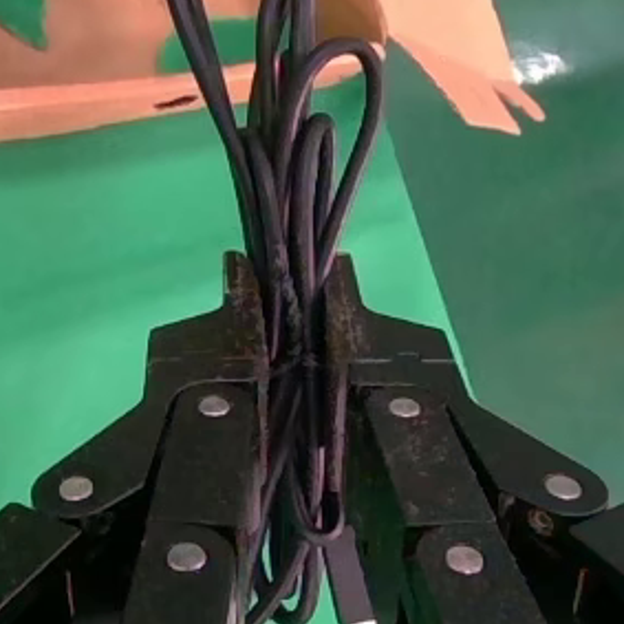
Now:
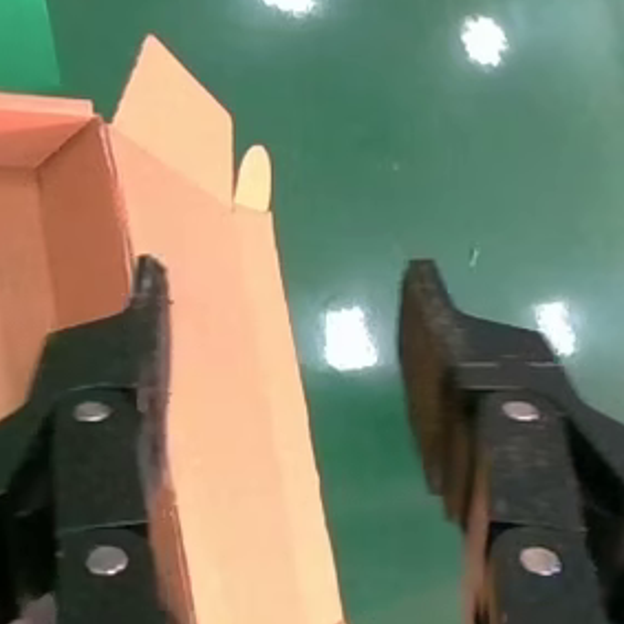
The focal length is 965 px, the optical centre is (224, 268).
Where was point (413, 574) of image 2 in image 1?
[615, 250]
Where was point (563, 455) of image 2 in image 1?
on the gripper
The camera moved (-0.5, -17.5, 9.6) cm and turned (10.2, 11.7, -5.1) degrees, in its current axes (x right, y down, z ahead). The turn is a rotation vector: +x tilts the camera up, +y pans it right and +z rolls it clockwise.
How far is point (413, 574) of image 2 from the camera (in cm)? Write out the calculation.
In image 1: (615, 250)
Lens distortion: small
Corrected for the turn = (615, 250) rotated by (-10.2, -11.7, 5.1) degrees = (397, 444)
Parallax in y = 444 - 574 = -130 px
Pixels from centre = 444 - 268 = 176 px
Depth = (focal length * move down - pixels from centre * move ahead) / parallax = (965 * (-17.5) - 176 * 9.6) / (-130) = (-16887.5 - 1689.6) / (-130) = -18577.1 / (-130) = 142.9 cm
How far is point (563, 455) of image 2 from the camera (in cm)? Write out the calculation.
In image 1: it moves with the camera, so can't triangulate
Depth ~ 10.7 cm
